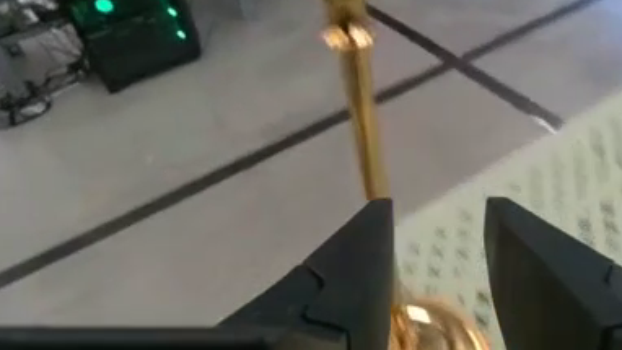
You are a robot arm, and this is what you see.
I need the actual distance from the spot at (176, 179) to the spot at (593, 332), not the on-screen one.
6.6 feet

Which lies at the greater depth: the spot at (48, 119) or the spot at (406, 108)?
the spot at (48, 119)

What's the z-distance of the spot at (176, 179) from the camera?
6.6 feet

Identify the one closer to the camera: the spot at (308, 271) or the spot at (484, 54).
the spot at (308, 271)

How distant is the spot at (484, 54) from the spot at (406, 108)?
1.7 feet

